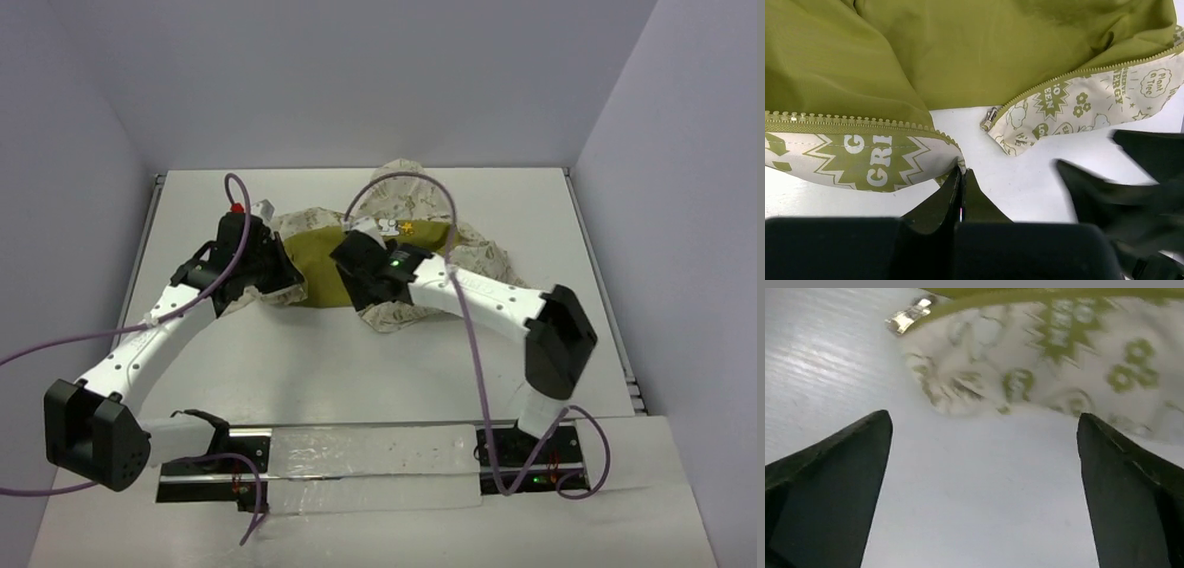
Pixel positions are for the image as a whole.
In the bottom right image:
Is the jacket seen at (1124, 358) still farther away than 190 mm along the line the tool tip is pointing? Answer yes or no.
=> no
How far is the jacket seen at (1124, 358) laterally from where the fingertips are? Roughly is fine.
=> 8 cm to the right, approximately.
